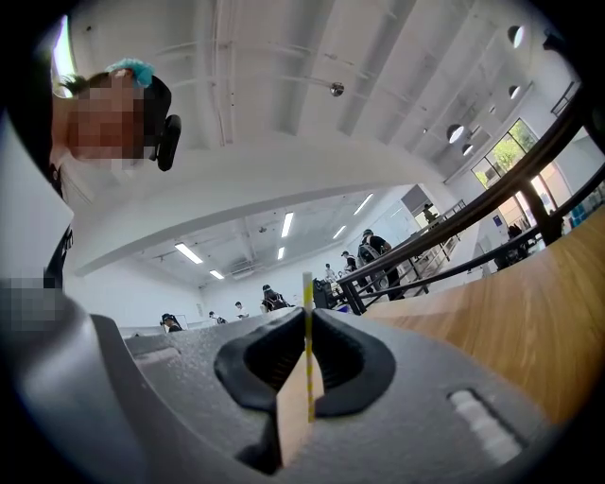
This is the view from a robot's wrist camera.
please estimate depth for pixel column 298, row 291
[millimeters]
5338 millimeters
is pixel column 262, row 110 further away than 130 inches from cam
nope
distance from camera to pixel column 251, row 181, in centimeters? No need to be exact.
172 centimeters
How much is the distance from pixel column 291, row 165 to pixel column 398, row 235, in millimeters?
4925 millimeters
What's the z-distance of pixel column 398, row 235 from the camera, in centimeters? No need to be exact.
498 centimeters
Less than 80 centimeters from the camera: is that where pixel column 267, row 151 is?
nope
